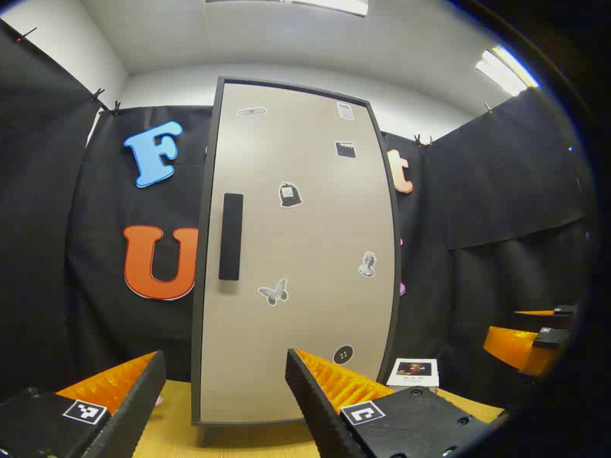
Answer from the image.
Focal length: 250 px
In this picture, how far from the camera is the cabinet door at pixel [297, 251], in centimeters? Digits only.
40.4

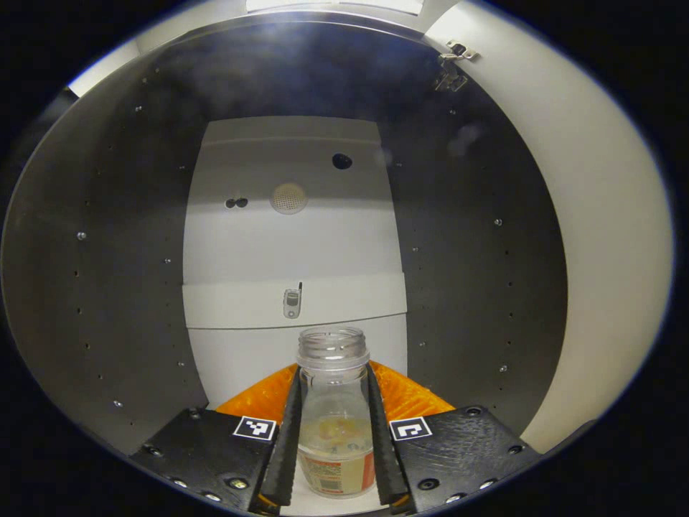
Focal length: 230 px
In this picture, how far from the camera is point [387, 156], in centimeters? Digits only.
34.6

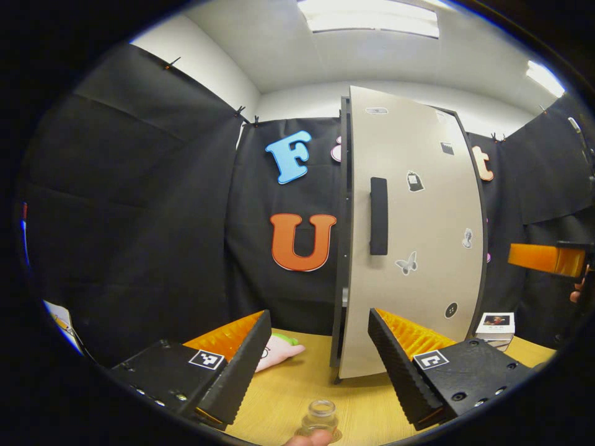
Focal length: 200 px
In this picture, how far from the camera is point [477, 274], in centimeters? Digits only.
31.9

